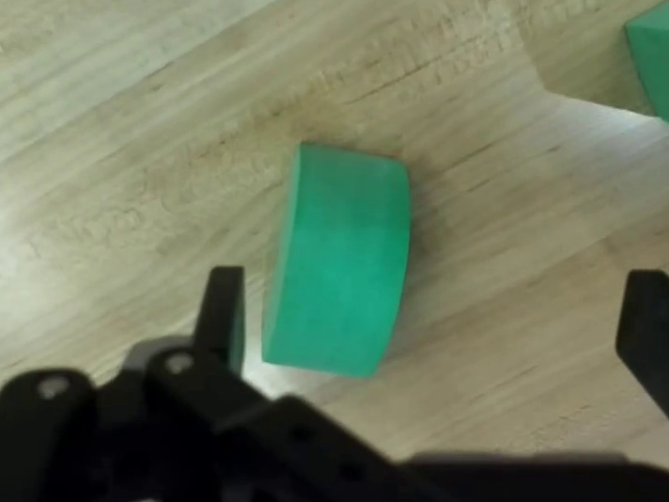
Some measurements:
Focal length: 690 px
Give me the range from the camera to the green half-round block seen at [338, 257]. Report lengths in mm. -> 206 mm
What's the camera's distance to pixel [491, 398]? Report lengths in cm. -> 28.2 cm
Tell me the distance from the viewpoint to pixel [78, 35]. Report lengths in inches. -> 9.3 in
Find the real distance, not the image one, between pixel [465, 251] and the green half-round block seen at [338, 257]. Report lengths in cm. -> 7.2 cm
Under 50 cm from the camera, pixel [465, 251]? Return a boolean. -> True
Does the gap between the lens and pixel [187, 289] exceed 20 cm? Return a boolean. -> True
